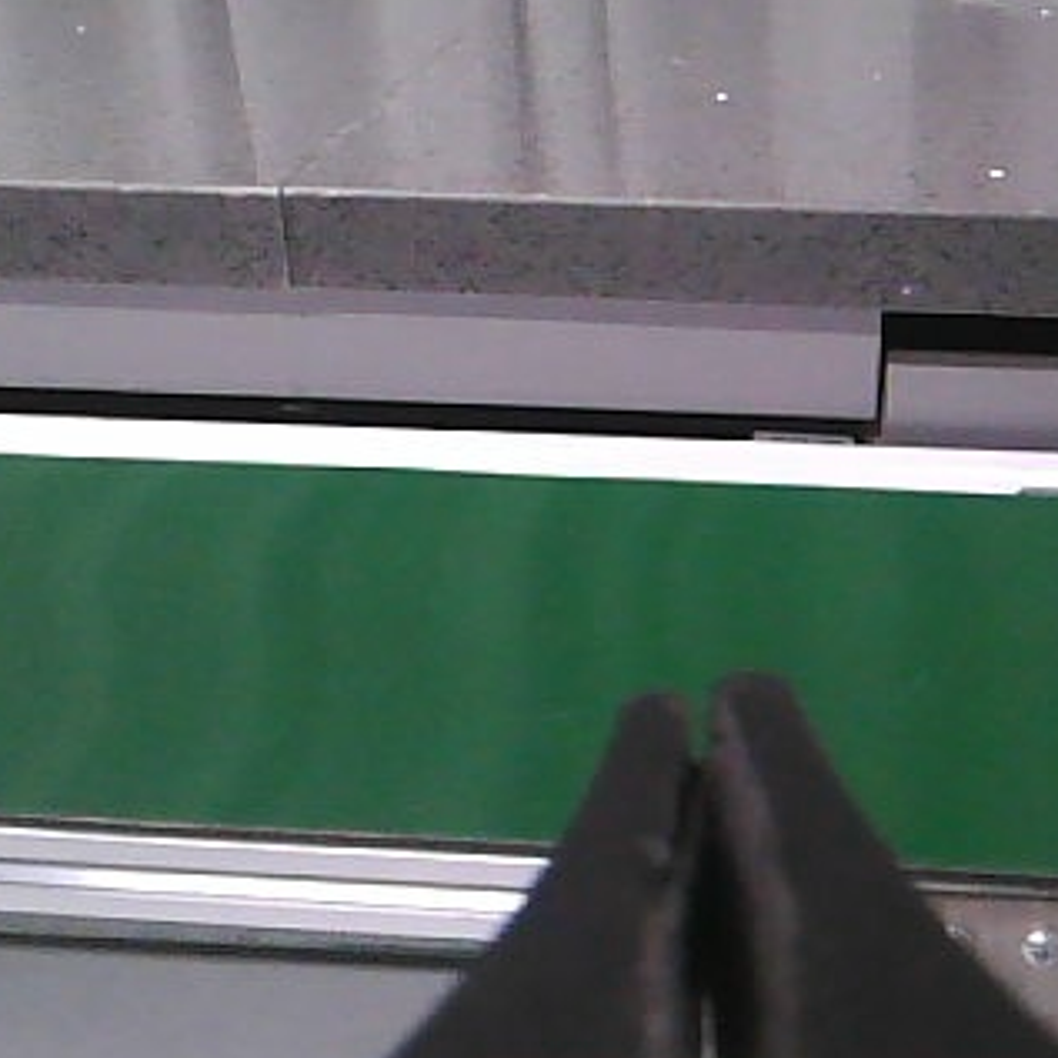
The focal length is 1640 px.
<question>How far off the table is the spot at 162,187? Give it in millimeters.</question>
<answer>16 mm.</answer>
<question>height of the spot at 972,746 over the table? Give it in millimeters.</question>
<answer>0 mm.</answer>
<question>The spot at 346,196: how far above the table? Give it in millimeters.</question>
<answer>16 mm.</answer>
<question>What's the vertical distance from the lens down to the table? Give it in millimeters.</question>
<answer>208 mm.</answer>
